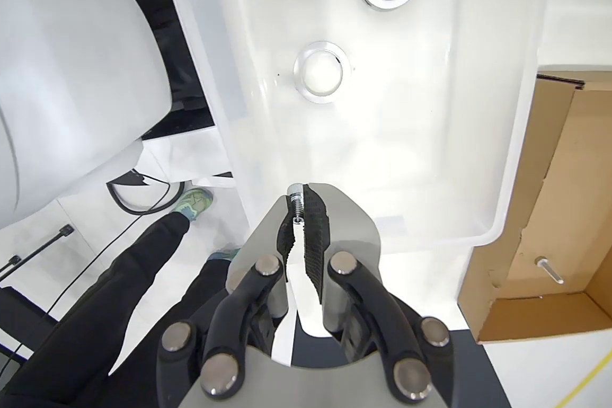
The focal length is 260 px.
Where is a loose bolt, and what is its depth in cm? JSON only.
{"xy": [548, 271], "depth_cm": 31.5}
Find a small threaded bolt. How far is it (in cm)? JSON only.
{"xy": [296, 195], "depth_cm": 12.8}
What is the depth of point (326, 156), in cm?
27.1
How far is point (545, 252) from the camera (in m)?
0.323
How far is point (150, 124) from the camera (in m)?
0.287
